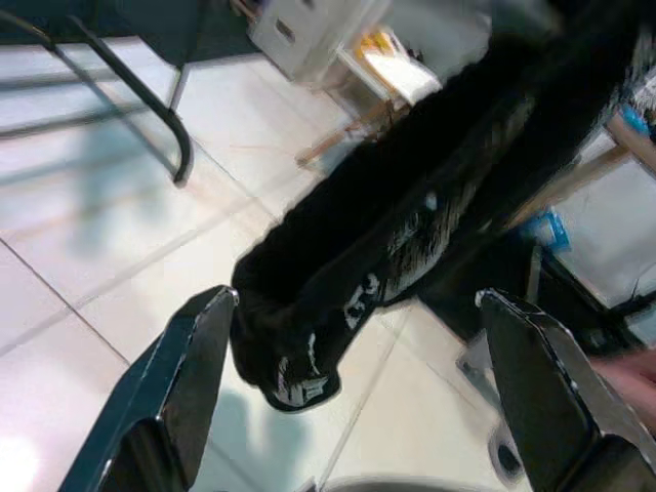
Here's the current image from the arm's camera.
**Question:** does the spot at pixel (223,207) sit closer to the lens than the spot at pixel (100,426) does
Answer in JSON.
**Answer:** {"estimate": false}

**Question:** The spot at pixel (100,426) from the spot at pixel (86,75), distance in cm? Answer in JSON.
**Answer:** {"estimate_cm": 123.8}

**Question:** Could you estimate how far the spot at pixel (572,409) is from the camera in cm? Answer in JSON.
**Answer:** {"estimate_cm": 7.1}

